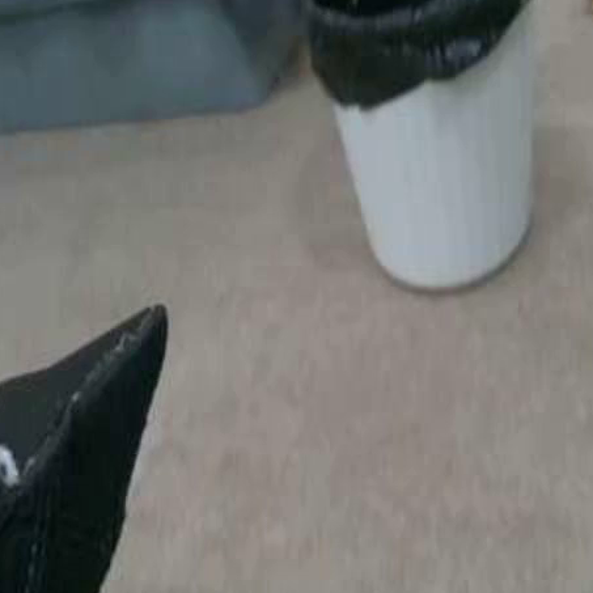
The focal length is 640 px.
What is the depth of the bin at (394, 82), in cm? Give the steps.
Real span ~ 22.0 cm
Edges: (316, 77), (534, 92)
Apparent span = sqrt((534 - 316)**2 + (92 - 77)**2) = 219 px
Distance = focal length * real span / apparent span = 640 * 22.0 / 219 = 64.3 cm
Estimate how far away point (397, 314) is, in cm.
73.0
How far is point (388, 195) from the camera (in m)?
0.68
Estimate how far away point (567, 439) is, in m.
0.58
